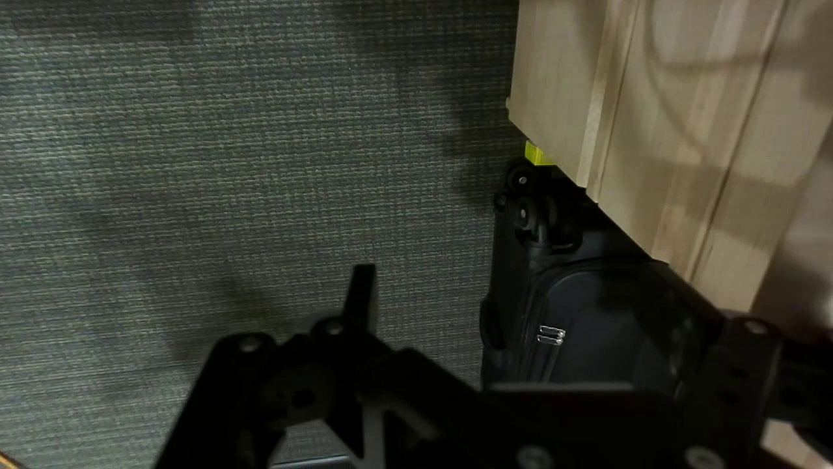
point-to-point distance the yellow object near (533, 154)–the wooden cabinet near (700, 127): 50 cm.
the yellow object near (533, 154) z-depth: 81 cm.
